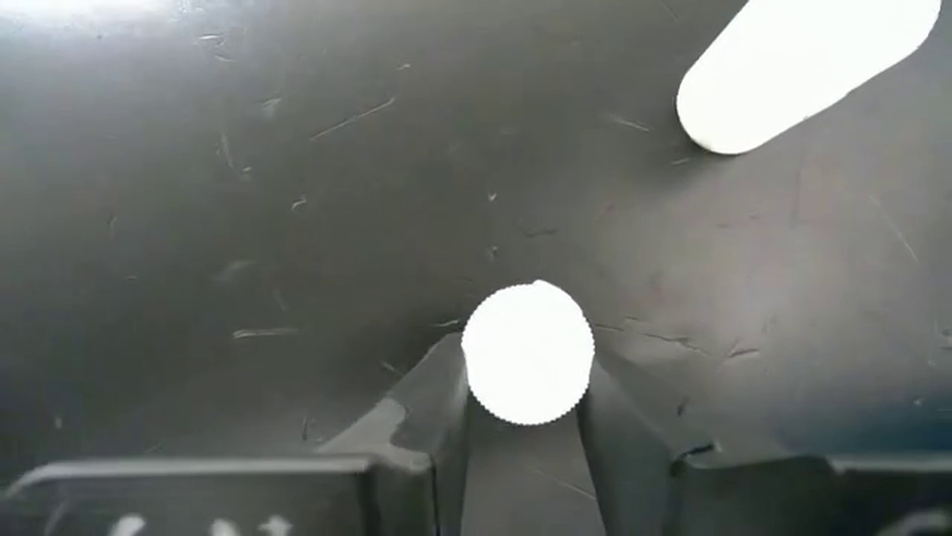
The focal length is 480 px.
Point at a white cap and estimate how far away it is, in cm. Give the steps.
Location: (527, 334)
Edge pixels: (517, 287), (542, 423)
Size in pixels = √((542 − 517)² + (423 − 287)²) = 138 px
Physical size ≈ 2.8 cm
Depth = focal length × physical size ÷ size in pixels = 480 × 2.8 ÷ 138 = 9.7 cm
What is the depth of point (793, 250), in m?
0.161
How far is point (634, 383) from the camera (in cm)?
8.0
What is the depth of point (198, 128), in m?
0.171
